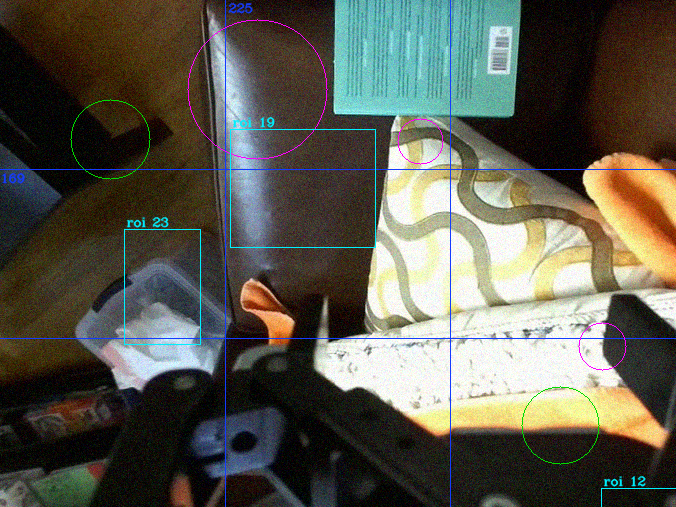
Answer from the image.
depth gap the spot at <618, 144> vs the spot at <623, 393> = 21 centimeters
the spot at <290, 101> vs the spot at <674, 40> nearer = the spot at <674, 40>
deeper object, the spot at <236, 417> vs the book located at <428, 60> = the book located at <428, 60>
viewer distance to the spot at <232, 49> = 71 centimeters
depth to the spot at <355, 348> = 64 centimeters
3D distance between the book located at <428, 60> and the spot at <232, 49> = 27 centimeters
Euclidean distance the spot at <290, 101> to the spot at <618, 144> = 43 centimeters
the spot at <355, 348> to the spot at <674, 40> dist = 51 centimeters
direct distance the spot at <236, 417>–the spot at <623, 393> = 42 centimeters
